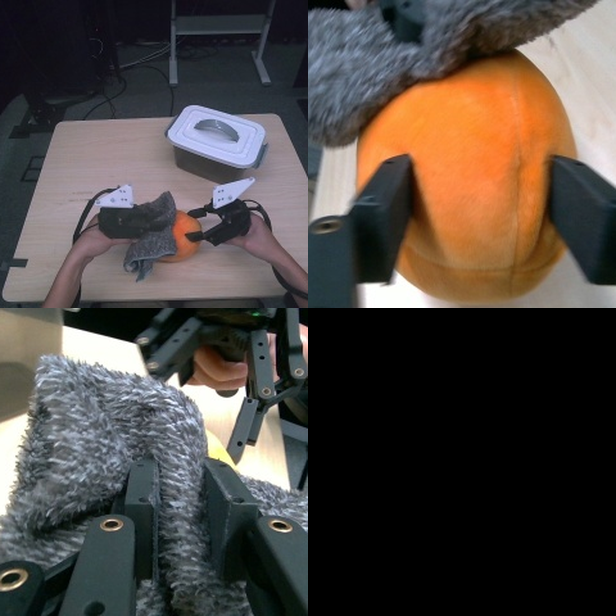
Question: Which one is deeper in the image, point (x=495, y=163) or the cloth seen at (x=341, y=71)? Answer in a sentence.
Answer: Between the cloth seen at (x=341, y=71) and point (x=495, y=163), the more distant from the lens is the cloth seen at (x=341, y=71).

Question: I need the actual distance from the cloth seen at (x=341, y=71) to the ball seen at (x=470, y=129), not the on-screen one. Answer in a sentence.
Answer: The segment joining the cloth seen at (x=341, y=71) and the ball seen at (x=470, y=129) has a length of 2.6 in.

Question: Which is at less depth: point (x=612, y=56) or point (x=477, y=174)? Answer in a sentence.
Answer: In the comparison between point (x=612, y=56) and point (x=477, y=174), the closer to the camera is point (x=477, y=174).

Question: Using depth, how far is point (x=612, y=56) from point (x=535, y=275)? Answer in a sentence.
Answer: Between point (x=612, y=56) and point (x=535, y=275), the distance is 11.6 in.

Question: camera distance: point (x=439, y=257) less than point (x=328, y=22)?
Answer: Yes

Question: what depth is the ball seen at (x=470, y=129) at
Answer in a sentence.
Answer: The range from the camera to the ball seen at (x=470, y=129) is 3.6 in.

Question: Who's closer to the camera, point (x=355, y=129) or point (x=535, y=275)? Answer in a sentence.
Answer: Weighing point (x=355, y=129) against point (x=535, y=275) for camera distance, the nearer is point (x=535, y=275).

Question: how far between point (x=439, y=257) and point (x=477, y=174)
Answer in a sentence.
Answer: The Euclidean distance from point (x=439, y=257) to point (x=477, y=174) measures 1.2 in.

